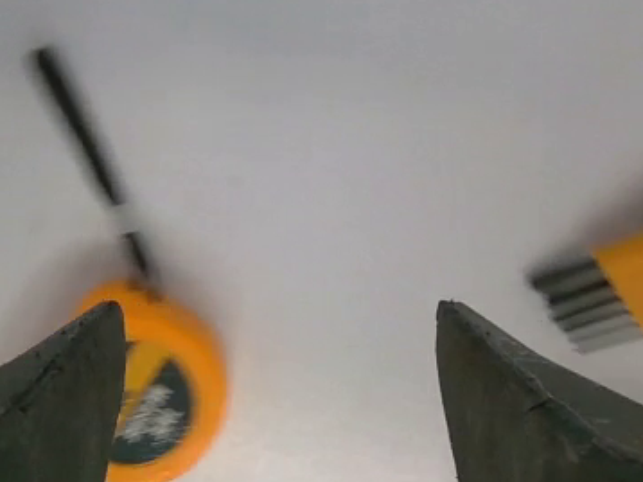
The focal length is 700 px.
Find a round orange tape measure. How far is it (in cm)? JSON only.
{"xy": [173, 405], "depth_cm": 21.5}
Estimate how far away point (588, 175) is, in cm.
23.1
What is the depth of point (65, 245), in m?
0.222
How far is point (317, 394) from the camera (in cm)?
23.9
